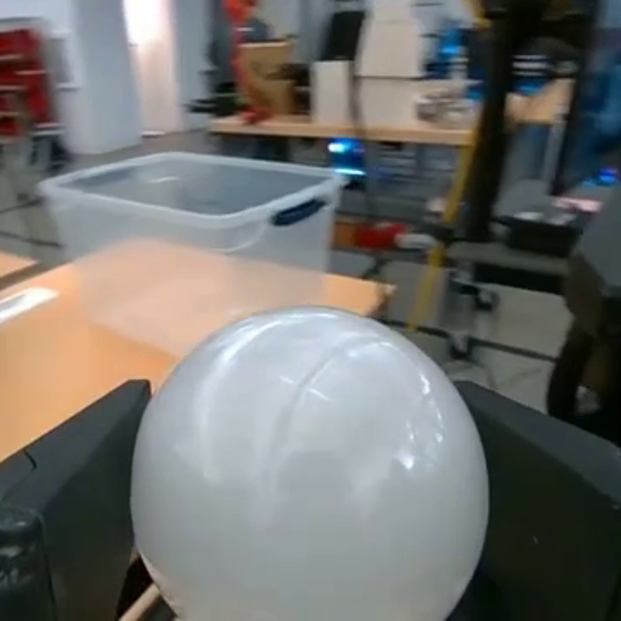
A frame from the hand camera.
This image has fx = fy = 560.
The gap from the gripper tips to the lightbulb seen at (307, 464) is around 26 millimeters.
